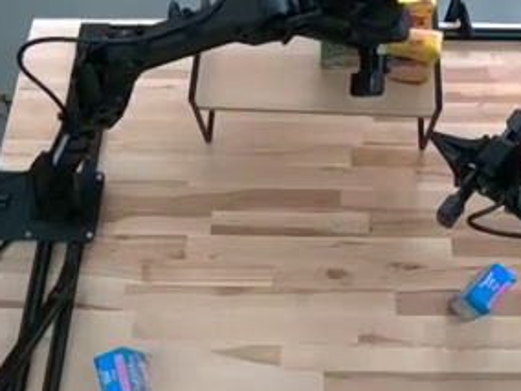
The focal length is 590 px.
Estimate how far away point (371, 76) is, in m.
0.79
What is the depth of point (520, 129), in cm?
76.7
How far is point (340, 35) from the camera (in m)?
0.76
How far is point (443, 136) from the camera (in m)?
0.80
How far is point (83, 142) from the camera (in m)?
0.82
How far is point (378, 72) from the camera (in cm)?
78.8
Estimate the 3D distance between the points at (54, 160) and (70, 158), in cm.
3.5
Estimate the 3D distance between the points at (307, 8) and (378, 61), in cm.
15.4
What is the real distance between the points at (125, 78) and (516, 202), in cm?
50.7
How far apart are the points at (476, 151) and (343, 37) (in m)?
0.23
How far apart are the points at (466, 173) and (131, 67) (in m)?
0.44
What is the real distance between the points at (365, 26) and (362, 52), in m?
0.06
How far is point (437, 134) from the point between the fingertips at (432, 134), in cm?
1.1
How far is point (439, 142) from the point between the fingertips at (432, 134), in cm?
1.9
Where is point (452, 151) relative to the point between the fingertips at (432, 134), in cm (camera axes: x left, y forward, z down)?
-2.2, -2.8, 2.2
